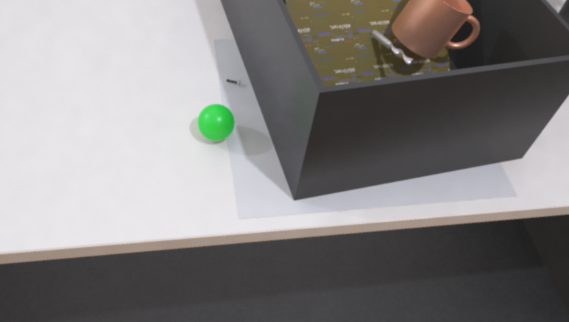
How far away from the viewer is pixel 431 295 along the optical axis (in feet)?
4.596

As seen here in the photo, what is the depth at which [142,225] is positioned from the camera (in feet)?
2.435

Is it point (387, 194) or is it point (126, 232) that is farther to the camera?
point (387, 194)

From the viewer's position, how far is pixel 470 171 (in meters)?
0.872

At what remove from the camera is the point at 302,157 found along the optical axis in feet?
2.379

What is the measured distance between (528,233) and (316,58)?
1031 mm

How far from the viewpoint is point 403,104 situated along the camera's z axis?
0.689 meters

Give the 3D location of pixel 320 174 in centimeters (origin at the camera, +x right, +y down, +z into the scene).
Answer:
(5.0, 1.8, 76.1)

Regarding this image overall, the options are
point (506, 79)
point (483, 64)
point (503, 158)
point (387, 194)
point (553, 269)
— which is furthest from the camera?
point (553, 269)

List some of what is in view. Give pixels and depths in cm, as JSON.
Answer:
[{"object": "ball", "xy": [216, 122], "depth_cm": 80.5}, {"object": "mug", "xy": [434, 22], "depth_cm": 78.7}]

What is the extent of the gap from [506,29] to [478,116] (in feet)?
0.684

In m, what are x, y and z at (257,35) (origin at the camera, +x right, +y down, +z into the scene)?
(-0.042, -0.195, 0.846)

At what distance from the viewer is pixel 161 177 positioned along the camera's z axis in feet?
2.608

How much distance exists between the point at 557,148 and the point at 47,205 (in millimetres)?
814

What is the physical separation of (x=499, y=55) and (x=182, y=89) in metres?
0.528

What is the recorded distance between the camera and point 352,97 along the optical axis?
649mm

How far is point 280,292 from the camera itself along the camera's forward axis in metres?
1.355

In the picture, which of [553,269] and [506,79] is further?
[553,269]
